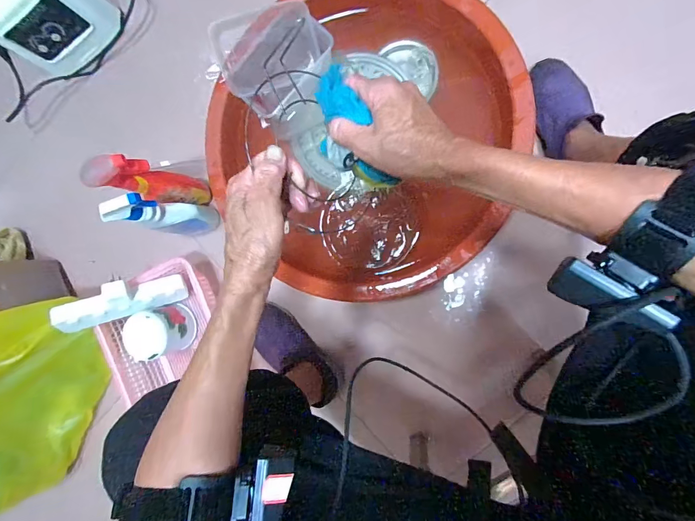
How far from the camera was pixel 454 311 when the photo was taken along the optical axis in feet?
2.263

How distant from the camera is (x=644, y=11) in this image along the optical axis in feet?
2.796

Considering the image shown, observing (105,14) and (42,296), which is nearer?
(105,14)

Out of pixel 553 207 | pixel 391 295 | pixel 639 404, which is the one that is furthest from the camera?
pixel 391 295

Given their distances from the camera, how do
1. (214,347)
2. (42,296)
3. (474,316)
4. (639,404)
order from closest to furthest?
(214,347)
(639,404)
(474,316)
(42,296)

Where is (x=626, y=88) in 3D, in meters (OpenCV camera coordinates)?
(0.755, -0.465, 0.961)

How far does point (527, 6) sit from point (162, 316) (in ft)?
3.773

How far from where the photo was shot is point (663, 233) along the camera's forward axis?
0.197m

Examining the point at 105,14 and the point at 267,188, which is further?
the point at 105,14

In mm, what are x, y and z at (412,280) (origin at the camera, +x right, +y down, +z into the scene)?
(107, 32, 584)

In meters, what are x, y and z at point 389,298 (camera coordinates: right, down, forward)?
(0.069, 0.062, 0.584)

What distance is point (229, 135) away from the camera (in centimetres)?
63.3

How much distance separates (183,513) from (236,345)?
110mm

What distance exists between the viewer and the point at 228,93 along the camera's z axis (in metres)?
0.624

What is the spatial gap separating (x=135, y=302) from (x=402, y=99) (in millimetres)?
658

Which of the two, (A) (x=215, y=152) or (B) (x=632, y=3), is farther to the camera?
(B) (x=632, y=3)

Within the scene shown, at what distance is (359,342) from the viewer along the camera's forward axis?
723mm

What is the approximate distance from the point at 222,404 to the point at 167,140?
902mm

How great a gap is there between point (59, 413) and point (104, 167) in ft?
2.124

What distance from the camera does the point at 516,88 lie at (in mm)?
528

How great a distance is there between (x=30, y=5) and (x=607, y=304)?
104.5 centimetres

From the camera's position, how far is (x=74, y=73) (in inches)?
32.62

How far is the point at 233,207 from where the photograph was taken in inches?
11.20
